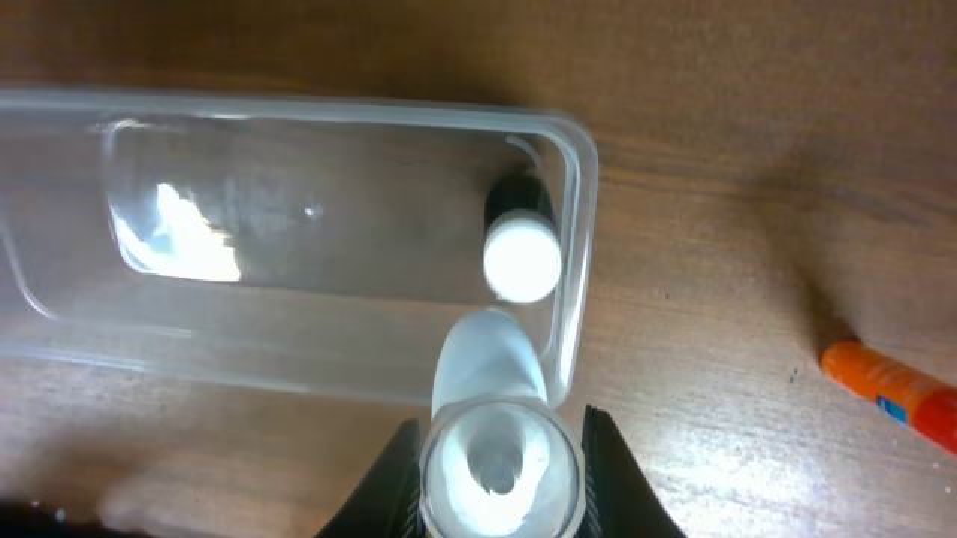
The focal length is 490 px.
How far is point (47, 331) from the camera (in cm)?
35.9
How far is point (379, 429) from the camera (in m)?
0.340
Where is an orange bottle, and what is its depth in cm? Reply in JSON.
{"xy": [915, 398], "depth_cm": 23.0}
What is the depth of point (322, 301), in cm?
33.0
